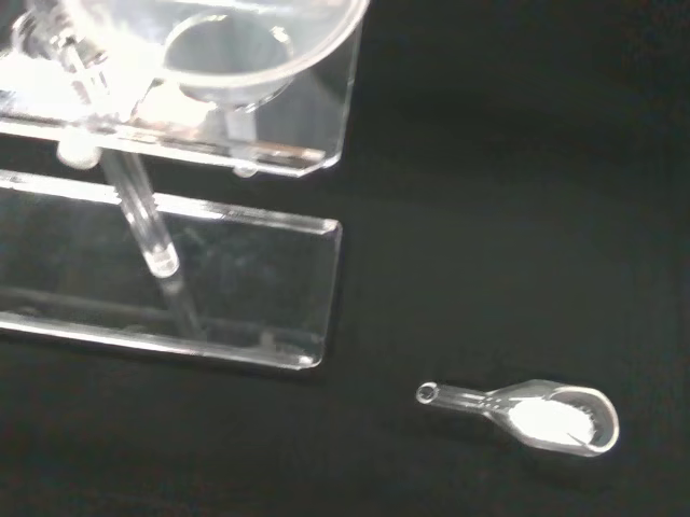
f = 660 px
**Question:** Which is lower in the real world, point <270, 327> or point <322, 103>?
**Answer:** Point <270, 327>.

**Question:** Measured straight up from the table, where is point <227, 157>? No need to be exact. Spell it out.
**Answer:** Seven inches.

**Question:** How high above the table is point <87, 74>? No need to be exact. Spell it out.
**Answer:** Seven inches.

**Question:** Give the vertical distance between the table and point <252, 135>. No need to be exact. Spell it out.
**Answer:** Seven inches.

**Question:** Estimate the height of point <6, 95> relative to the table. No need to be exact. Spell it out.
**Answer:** Seven inches.

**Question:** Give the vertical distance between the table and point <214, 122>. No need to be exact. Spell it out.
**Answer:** Seven inches.

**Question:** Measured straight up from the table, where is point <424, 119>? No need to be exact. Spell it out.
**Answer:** Zero inches.

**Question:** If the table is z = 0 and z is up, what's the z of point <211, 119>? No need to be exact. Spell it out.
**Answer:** Seven inches.

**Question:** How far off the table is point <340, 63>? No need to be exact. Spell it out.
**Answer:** Seven inches.

